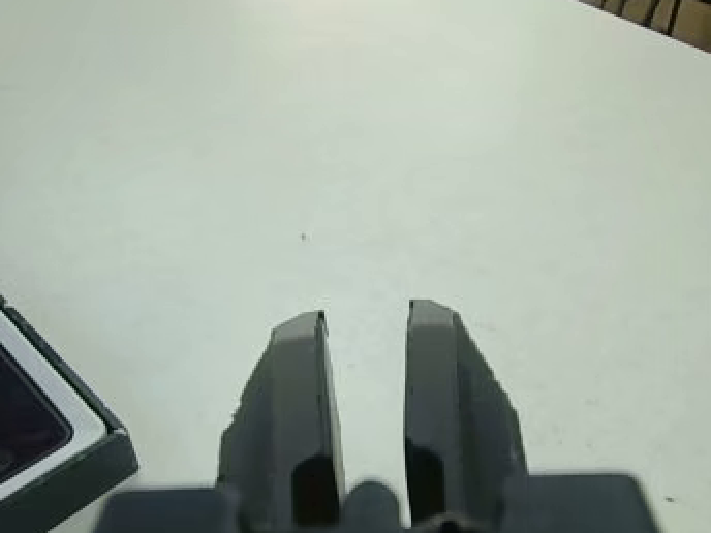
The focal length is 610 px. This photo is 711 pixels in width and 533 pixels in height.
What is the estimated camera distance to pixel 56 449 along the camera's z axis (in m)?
0.168

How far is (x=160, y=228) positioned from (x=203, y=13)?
0.274 m

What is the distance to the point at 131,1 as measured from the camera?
49.9 centimetres

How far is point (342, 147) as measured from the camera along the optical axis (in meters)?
0.361

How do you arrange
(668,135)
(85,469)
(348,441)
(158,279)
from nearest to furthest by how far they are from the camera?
(85,469)
(348,441)
(158,279)
(668,135)

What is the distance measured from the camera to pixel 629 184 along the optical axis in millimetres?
361

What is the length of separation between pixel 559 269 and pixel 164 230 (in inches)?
7.25

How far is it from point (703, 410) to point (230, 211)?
22.4cm

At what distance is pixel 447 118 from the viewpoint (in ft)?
1.323

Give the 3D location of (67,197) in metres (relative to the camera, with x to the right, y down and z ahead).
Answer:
(-0.132, -0.031, 0.296)

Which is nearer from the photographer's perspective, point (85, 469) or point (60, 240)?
point (85, 469)

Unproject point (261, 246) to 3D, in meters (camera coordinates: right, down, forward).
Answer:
(-0.042, -0.008, 0.283)

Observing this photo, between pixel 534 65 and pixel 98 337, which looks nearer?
pixel 98 337

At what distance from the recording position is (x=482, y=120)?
40.8 centimetres

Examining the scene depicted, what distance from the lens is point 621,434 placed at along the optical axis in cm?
21.5

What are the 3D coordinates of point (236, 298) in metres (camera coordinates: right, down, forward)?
(-0.048, 0.013, 0.254)

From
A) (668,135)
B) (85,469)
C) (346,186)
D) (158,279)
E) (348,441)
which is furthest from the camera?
(668,135)

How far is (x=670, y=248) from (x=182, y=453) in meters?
0.260

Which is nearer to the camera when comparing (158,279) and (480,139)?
(158,279)

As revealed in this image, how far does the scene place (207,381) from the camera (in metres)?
0.219

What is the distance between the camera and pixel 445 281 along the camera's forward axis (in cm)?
27.6

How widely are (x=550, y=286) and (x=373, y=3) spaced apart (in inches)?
14.54

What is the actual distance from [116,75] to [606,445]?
1.152ft
